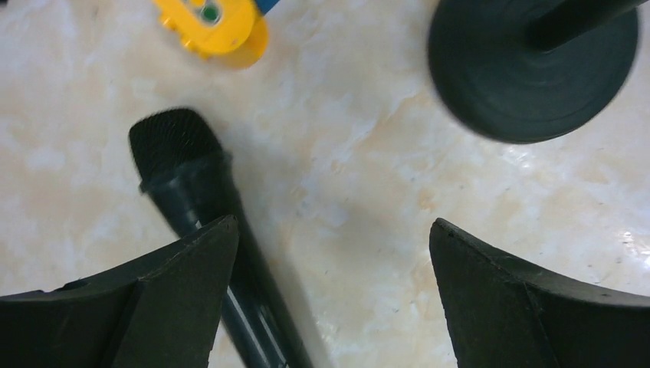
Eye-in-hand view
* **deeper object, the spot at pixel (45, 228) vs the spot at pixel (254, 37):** the spot at pixel (45, 228)
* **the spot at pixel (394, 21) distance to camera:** 19 cm
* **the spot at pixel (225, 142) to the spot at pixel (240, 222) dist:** 5 cm
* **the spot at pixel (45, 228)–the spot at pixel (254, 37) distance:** 18 cm
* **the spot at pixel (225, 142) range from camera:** 20 cm
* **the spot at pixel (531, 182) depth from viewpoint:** 20 cm
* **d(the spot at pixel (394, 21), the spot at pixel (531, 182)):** 13 cm
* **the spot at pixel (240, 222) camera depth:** 18 cm
